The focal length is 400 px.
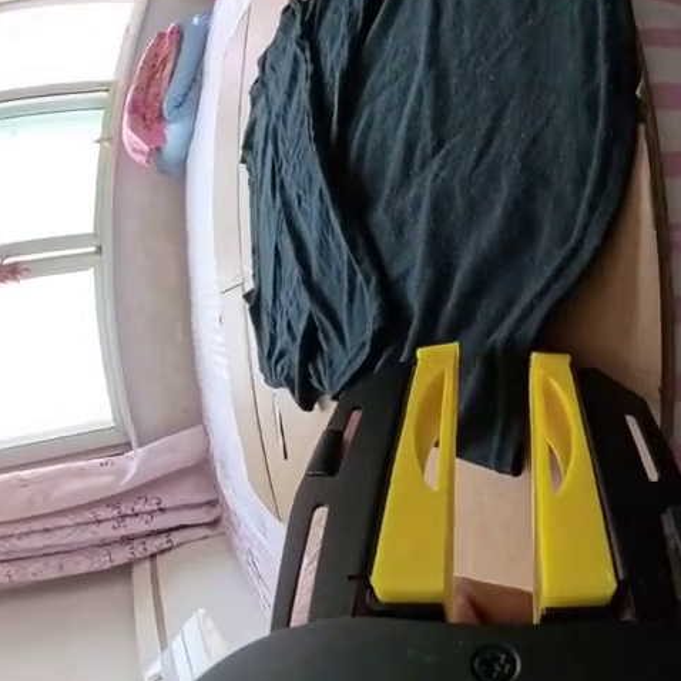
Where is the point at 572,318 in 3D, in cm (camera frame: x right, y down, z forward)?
(12.8, -1.4, 19.7)

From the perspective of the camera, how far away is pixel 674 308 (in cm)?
15.9

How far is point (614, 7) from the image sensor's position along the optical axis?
0.139 metres

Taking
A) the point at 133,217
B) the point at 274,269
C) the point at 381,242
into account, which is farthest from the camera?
the point at 133,217

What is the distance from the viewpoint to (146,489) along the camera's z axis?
10.012 ft

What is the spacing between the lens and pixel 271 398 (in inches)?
42.01

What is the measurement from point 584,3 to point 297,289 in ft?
1.574

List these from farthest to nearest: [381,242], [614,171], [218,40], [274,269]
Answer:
[218,40], [274,269], [381,242], [614,171]

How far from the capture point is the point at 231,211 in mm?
1267

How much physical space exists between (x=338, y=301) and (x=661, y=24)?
1.254ft

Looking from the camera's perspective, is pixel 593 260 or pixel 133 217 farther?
pixel 133 217

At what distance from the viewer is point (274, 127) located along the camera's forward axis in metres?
0.633

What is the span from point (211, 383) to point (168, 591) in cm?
163.0

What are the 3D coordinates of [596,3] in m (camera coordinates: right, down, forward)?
(0.122, -0.196, 0.145)

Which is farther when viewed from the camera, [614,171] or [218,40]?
[218,40]

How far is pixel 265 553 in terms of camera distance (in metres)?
1.857

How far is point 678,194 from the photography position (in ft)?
0.512

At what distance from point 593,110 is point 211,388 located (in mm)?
2570

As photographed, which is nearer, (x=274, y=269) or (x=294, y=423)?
(x=274, y=269)

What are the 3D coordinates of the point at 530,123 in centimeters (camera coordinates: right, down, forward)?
(10.4, -13.3, 20.0)

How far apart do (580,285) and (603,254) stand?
0.022 meters

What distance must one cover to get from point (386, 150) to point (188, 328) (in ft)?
10.887

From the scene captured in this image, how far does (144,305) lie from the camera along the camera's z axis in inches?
129.26
